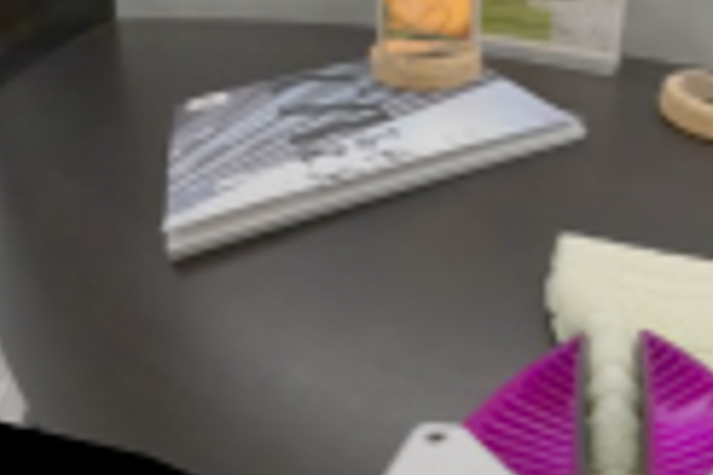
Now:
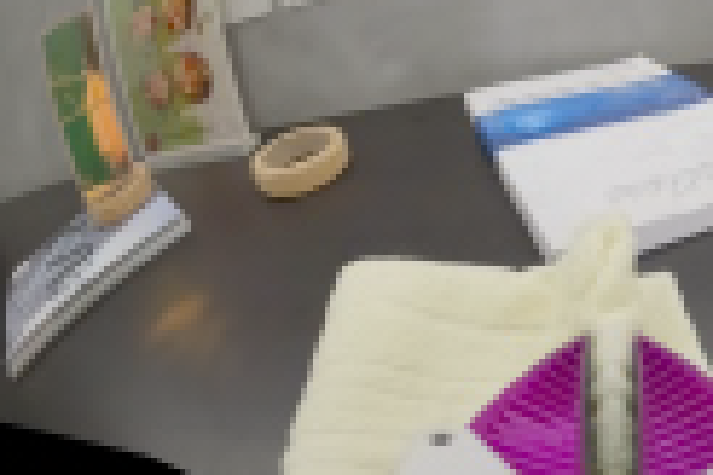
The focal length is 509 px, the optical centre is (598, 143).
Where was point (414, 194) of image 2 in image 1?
out of view
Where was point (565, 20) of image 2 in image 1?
out of view
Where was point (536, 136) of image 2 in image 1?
out of view
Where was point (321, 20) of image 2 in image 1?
out of view
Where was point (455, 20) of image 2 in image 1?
out of view
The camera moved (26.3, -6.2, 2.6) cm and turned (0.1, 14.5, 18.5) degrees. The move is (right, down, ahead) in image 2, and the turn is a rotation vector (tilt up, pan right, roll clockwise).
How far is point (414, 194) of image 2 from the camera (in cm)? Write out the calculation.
Same point in image 1: out of view, so can't triangulate
Depth ≈ 38.9 cm
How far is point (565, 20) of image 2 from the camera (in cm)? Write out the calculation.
Same point in image 1: out of view, so can't triangulate
Depth ≈ 57.9 cm
